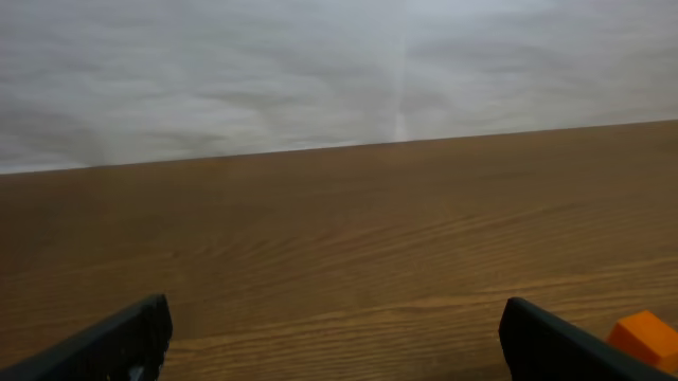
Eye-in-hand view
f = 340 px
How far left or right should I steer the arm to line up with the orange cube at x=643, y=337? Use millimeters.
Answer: Right 194mm
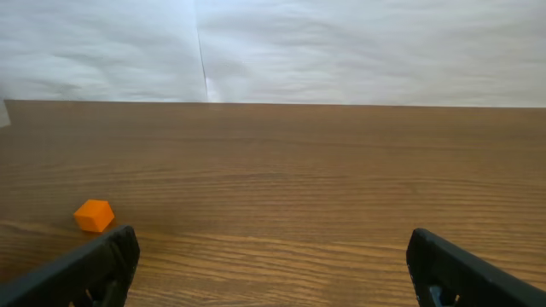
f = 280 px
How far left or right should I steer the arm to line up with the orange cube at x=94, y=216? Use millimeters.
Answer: Left 214mm
